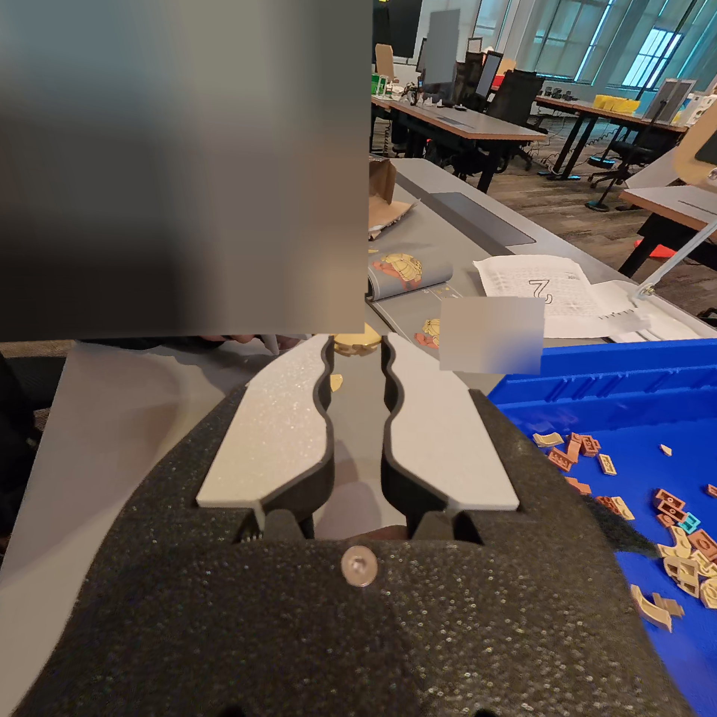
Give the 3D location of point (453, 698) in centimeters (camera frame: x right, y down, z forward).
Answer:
(1.2, 4.2, 3.8)

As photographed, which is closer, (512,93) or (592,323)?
(592,323)

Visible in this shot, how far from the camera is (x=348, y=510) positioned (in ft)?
0.698

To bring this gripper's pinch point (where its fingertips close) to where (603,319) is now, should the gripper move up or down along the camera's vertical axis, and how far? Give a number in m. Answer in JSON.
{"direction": "up", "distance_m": 0.038}

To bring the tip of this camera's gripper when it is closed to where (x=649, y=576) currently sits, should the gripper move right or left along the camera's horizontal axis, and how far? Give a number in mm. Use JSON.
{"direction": "right", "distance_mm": 193}

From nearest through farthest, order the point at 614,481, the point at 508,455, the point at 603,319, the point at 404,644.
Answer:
1. the point at 404,644
2. the point at 508,455
3. the point at 614,481
4. the point at 603,319

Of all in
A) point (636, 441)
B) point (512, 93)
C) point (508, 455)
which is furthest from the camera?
point (512, 93)

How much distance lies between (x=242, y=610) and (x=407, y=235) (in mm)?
555

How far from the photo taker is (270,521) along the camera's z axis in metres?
0.059

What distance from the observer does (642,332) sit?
38.0 centimetres

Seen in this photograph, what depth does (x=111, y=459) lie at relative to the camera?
0.222m

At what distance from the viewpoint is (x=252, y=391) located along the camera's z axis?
0.092 m

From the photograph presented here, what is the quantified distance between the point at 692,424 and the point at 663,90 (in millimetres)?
4298

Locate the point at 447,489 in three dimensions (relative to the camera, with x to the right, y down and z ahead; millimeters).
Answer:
(20, 29, 66)

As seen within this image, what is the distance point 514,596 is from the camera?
0.152 feet

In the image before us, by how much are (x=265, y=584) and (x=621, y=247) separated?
3.713m

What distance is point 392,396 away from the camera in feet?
0.337

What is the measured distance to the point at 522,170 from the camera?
4198 millimetres

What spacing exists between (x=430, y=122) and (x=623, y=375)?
9.220 ft

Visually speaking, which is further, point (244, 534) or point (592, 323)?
point (592, 323)

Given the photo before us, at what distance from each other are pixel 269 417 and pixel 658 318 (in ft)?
1.755

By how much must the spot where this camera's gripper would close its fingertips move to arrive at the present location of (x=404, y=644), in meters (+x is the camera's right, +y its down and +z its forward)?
(0.007, 0.049, -0.102)

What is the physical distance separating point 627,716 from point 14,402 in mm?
356

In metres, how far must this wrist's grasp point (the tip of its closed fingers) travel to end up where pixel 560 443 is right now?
0.222

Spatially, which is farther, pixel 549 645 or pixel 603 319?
pixel 603 319

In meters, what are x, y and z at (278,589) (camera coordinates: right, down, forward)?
(-0.012, 0.036, 0.047)

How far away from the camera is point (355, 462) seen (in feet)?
0.778
